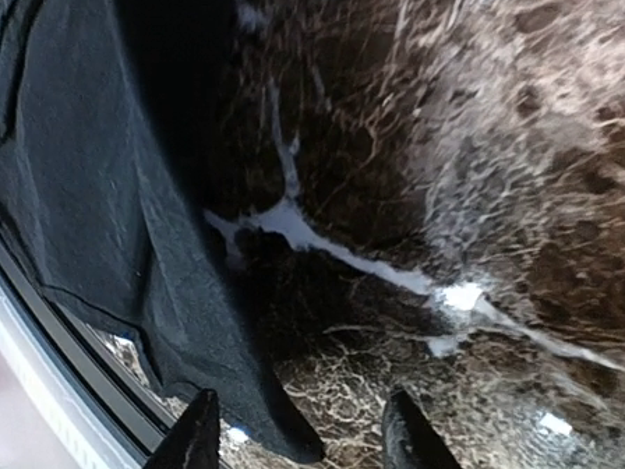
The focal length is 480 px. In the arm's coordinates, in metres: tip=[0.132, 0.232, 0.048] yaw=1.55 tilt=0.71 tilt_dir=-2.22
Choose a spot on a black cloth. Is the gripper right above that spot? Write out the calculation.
Black cloth: at (99, 55)
Where the gripper would land: (383, 347)
Gap right in the picture ≈ -0.126 m
Gap up in the picture ≈ 0.095 m
Picture right, in the arm's axes = (cos(yaw), sin(yaw)) = (cos(1.55), sin(1.55)) = (0.021, 1.000)
Picture up, in the arm's axes = (-sin(yaw), cos(yaw)) = (-1.000, 0.021)
Move = gap right × picture right + gap up × picture up = -0.126 × (0.021, 1.000) + 0.095 × (-1.000, 0.021) = (-0.098, -0.124) m
Target = tip + move = (0.132, 0.232) + (-0.098, -0.124) = (0.034, 0.108) m
Length of the move = √((-0.098)² + (-0.124)²) = 0.158 m
Lined up (within 0.02 m)? 0.158 ≥ 0.02, so no
